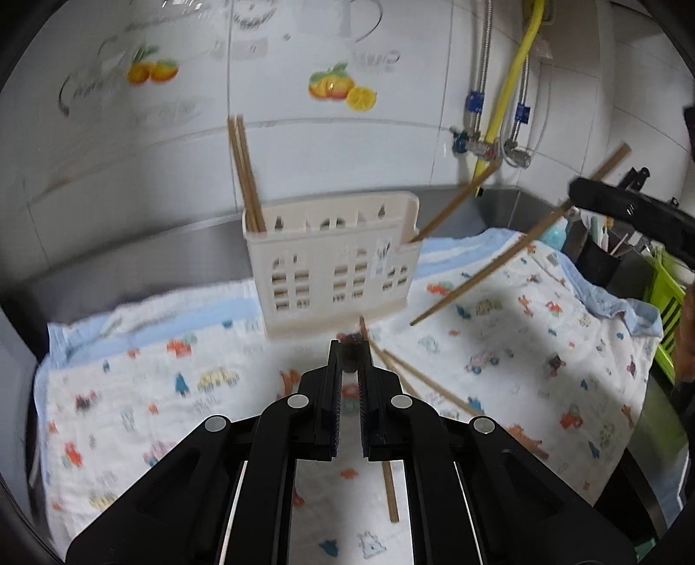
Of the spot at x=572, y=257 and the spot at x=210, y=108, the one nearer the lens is the spot at x=210, y=108.
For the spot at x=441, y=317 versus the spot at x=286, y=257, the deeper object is the spot at x=441, y=317.
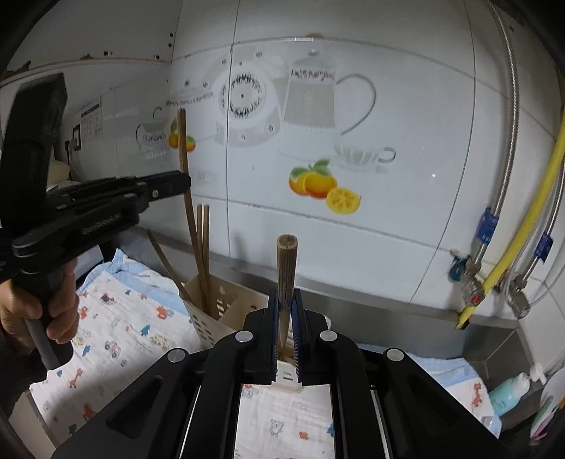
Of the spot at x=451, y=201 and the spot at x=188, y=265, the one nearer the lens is the spot at x=451, y=201.
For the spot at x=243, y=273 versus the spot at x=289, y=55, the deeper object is the spot at x=243, y=273.
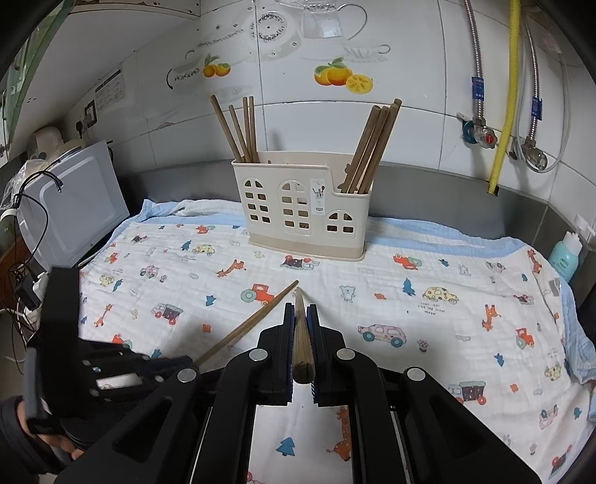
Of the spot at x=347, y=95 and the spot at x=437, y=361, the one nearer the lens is the spot at x=437, y=361.
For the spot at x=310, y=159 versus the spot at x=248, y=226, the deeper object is the spot at x=248, y=226.
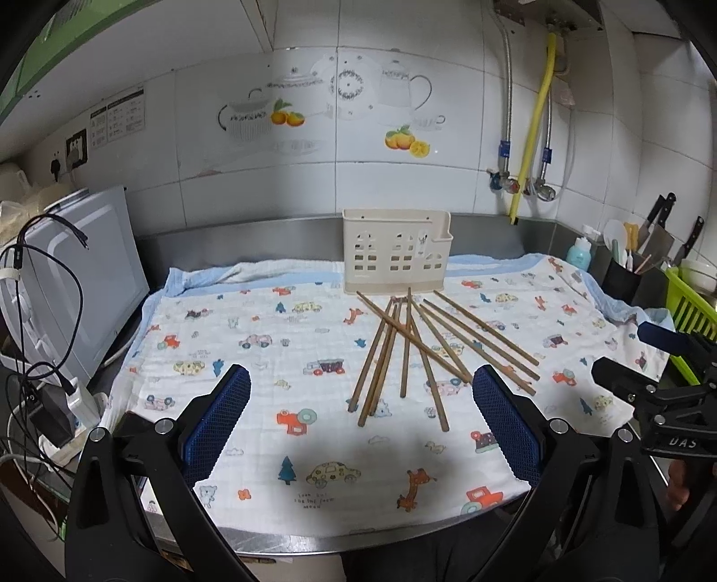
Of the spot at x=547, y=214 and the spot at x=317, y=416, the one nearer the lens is the spot at x=317, y=416.
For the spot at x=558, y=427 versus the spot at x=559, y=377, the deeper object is the spot at x=559, y=377.
